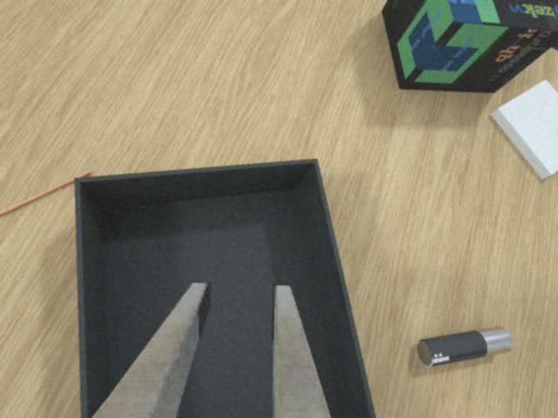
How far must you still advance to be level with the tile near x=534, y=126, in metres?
Estimated 0.226 metres.
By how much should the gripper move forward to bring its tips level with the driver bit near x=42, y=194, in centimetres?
11.5 centimetres forward.
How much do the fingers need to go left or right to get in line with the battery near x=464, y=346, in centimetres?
It comes to 14.2 centimetres right.
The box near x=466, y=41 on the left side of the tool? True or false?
False.
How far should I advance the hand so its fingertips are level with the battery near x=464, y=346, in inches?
About 3.6 inches along the axis.
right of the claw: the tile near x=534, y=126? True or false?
True.
